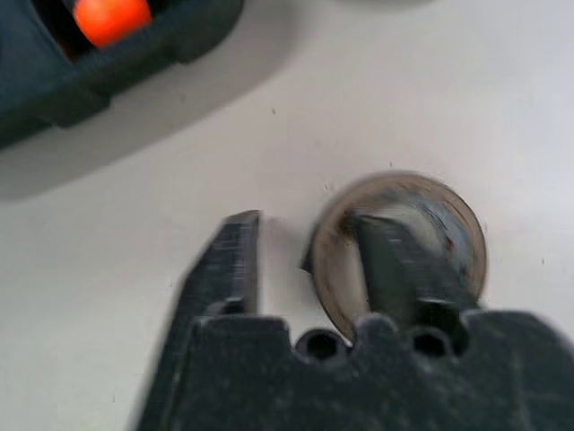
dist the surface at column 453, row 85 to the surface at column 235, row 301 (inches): 4.2
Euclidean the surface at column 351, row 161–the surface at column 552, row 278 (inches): 2.9
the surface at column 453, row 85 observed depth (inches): 4.7
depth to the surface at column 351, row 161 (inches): 4.6
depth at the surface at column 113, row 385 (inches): 4.2
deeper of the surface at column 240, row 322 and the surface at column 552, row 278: surface at column 552, row 278
